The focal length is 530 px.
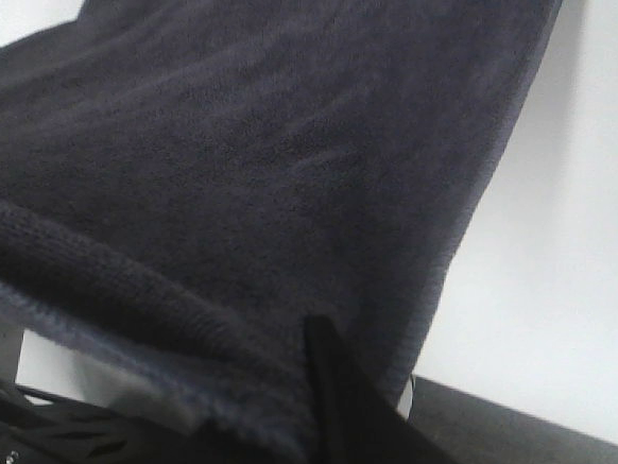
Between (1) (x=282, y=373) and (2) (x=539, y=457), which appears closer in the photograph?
(1) (x=282, y=373)

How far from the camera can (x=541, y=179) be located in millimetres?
325

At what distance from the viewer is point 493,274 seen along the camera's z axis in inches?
13.27

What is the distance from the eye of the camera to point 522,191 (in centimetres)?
32.8

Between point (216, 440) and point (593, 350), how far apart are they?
31.9cm

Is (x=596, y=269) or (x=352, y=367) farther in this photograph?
(x=596, y=269)

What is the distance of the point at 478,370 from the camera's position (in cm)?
34.7

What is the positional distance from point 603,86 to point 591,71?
1.1 centimetres

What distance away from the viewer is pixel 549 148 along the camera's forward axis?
32.2 centimetres

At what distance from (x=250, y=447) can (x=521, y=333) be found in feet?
0.996

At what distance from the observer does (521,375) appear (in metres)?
0.341

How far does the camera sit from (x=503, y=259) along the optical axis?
335 mm

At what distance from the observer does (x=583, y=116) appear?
316 mm

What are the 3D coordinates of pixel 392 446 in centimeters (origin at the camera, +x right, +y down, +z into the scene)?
(1.1, 2.8, 7.1)

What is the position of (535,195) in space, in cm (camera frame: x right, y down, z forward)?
(13.7, -2.2, 32.6)

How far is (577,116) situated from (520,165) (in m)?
0.041

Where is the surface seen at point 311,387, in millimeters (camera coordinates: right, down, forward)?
(0, 26, 91)

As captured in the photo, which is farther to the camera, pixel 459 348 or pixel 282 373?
pixel 459 348

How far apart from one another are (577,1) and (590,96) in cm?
5.5

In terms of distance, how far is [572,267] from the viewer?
326 mm

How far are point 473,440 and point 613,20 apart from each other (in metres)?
0.268
